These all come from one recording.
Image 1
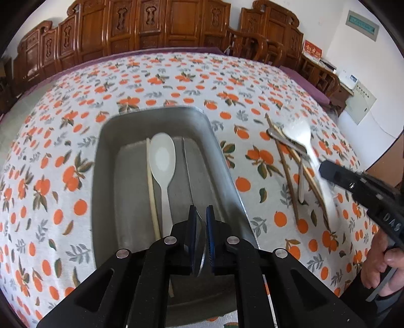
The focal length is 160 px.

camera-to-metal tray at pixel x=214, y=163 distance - 7 inches
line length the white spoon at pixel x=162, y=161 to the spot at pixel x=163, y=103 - 6 inches
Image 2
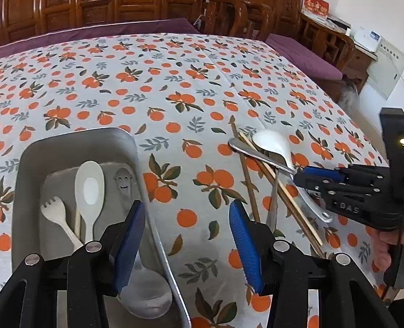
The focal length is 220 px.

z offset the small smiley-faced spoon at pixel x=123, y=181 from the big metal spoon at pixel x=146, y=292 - 3 inches
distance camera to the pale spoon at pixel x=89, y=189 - 8 inches
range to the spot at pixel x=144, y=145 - 11 inches
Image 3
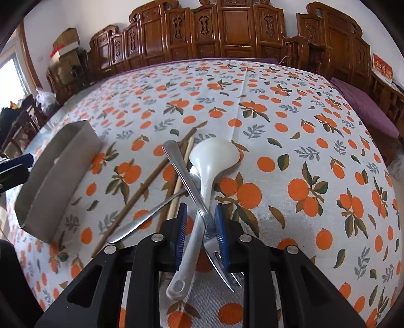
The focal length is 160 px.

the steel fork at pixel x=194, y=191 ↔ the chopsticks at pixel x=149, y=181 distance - 2 inches
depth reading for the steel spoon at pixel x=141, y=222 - 5 inches
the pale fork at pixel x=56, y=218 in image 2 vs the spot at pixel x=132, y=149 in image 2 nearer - the pale fork at pixel x=56, y=218 in image 2
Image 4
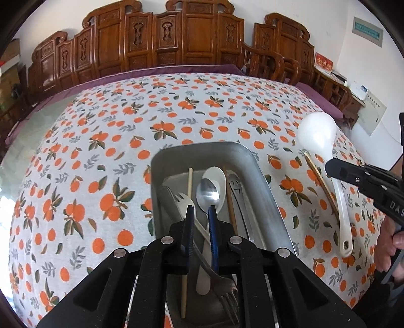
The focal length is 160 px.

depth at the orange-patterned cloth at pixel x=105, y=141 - 10 inches
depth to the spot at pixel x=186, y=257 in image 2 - 8 inches
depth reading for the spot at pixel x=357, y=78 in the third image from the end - 50 inches
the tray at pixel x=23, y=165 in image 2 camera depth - 6 inches
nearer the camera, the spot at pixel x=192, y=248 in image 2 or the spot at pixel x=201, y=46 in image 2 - the spot at pixel x=192, y=248 in image 2
